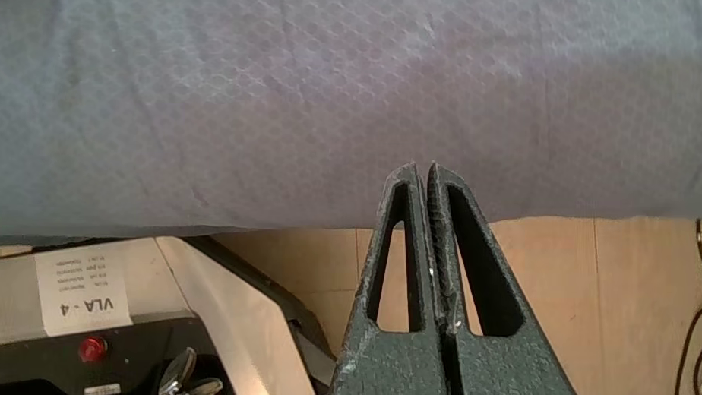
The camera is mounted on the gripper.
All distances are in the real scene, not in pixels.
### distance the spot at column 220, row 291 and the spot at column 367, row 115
397 mm

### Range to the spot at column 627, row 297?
723 mm

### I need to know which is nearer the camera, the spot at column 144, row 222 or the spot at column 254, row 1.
the spot at column 254, row 1

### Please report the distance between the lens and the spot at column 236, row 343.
578 mm

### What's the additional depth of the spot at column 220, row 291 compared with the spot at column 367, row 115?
332 mm

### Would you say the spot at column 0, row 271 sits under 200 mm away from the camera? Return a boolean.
false

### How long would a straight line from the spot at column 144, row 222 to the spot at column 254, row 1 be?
152 mm

